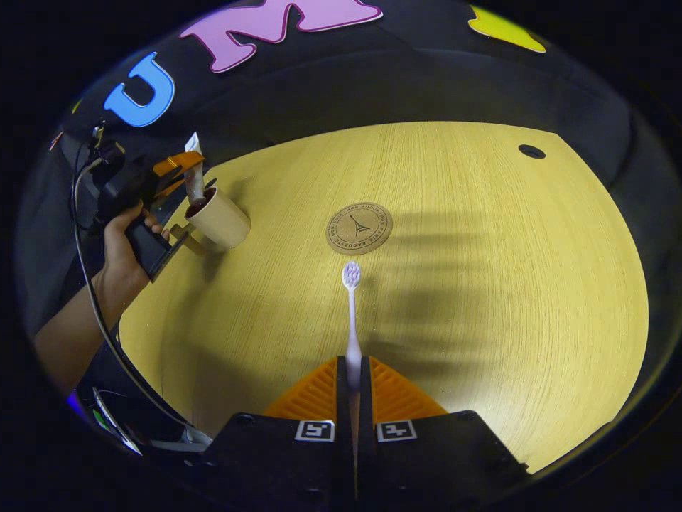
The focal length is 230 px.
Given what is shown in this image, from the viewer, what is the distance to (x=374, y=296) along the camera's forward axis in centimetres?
24.8

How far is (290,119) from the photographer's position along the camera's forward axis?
0.457 meters

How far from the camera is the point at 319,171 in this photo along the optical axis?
42.7cm

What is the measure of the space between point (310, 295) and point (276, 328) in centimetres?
6.6

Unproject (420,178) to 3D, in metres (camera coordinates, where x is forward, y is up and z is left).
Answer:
(0.326, 0.140, -0.124)

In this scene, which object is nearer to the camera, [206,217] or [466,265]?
[466,265]

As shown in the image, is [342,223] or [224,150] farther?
[224,150]

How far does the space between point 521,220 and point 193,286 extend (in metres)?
0.561

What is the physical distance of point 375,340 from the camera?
8.66 inches

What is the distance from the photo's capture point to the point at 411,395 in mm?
90

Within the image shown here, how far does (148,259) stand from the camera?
213 millimetres

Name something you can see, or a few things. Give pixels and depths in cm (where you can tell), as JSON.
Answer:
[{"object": "round brown coaster", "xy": [358, 227], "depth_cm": 31.1}, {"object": "beige cup", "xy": [219, 217], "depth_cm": 33.6}, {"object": "wooden desktop", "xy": [493, 284], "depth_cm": 20.4}, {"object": "white toothbrush", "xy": [352, 306]}]

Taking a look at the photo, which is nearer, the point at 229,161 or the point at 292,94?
the point at 292,94

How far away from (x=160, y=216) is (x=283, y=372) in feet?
3.192

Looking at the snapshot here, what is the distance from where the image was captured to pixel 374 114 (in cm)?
41.5

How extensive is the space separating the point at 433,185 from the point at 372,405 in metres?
0.324

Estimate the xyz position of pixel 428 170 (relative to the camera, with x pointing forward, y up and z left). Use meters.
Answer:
(0.330, 0.160, -0.142)

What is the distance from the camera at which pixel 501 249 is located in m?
0.220
